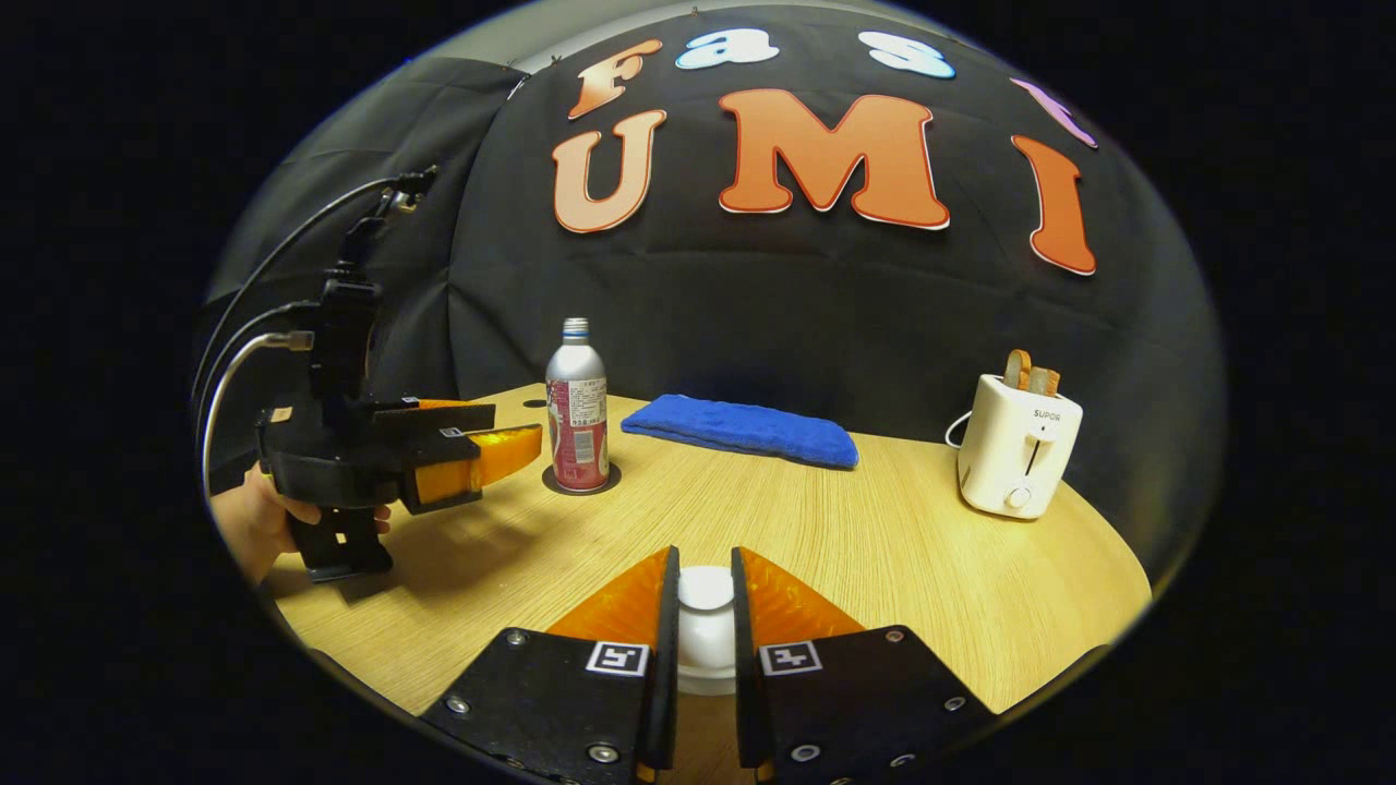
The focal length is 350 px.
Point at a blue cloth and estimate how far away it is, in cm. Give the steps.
Position in the image: (724, 426)
Edges: (636, 411), (856, 446)
Apparent span = sqrt((856 - 636)^2 + (446 - 411)^2) = 223 px
Real span ≈ 37.4 cm
Depth = focal length * real span / apparent span = 350 * 37.4 / 223 = 58.7 cm
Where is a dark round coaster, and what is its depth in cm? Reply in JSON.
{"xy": [550, 478], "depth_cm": 40.2}
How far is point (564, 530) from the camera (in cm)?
30.1
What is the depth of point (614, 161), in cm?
56.4
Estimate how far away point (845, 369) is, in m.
0.56
